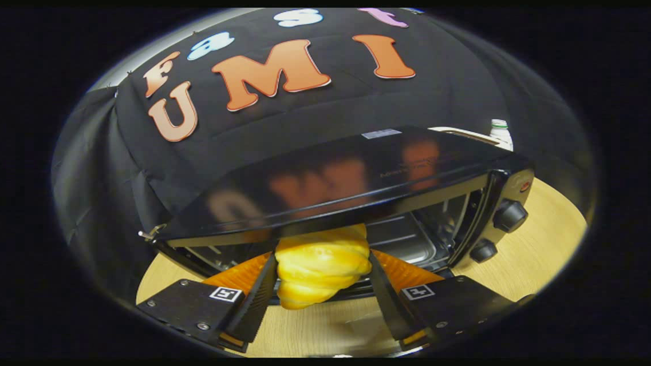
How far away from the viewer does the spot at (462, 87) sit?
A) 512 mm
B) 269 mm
A)
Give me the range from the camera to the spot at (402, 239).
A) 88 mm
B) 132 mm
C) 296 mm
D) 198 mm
D)
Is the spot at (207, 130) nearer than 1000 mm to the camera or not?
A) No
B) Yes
B)
